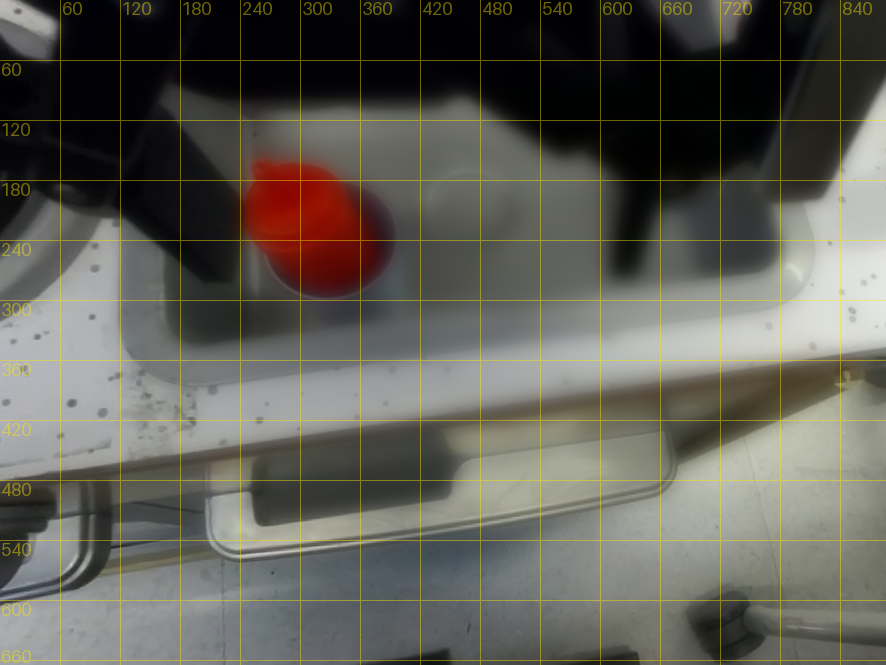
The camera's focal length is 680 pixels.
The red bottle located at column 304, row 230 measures 1.3 in across.
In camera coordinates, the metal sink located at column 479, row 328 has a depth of 9.4 in.
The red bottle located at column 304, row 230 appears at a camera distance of 8.5 in.
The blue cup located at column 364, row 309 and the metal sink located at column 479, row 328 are 1.9 in apart.
